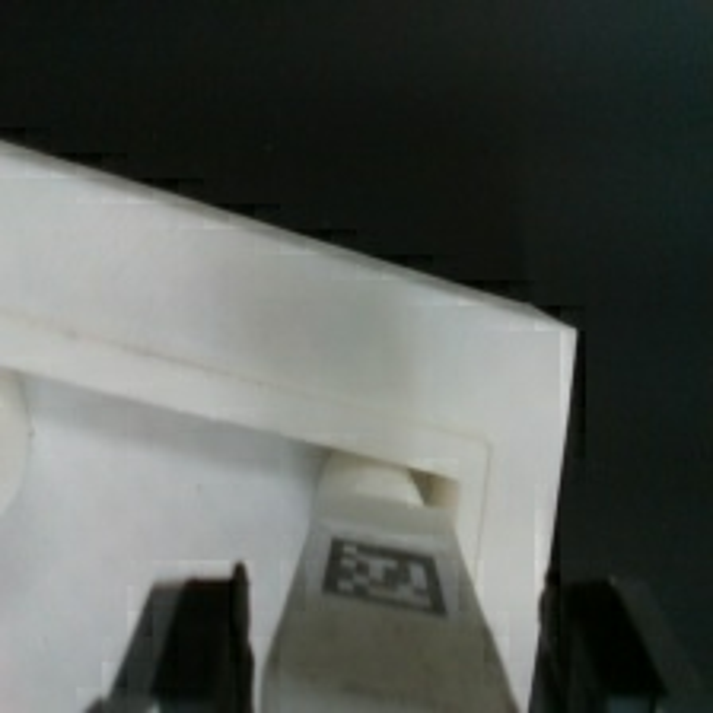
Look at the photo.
Is pixel (55, 179) farther from the camera than pixel (574, 116), or is it the other way around?
A: pixel (574, 116)
B: pixel (55, 179)
Answer:
A
Along the viewing direction, how far away is pixel (549, 173)?
A: 2.2 centimeters
B: 4.3 centimeters
C: 15.8 centimeters
D: 8.2 centimeters
Answer:
C
Find the depth of pixel (281, 112).
A: 31.6 centimeters
B: 14.6 centimeters
C: 21.5 centimeters
Answer:
B
Give me the range from the camera to pixel (62, 428).
A: 3.5 centimeters
B: 7.2 centimeters
C: 30.0 centimeters
D: 14.7 centimeters
Answer:
D
distance camera pixel (154, 529)
A: 7.9 centimeters
B: 15.3 centimeters
Answer:
B
Pixel (596, 243) is how far from the camera?
A: 25.8 centimeters
B: 16.2 centimeters
Answer:
B
